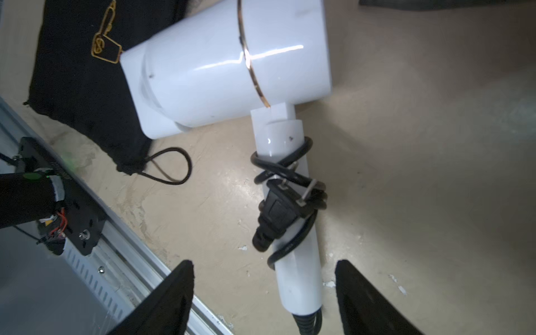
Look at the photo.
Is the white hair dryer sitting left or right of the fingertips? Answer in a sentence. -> In the photo, the white hair dryer is found to the left of the gripper.
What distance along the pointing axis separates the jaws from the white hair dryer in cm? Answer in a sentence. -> Ignoring sideways offset, the white hair dryer is ahead of the fingertips along the gripper's pointing direction by 5.9 cm.
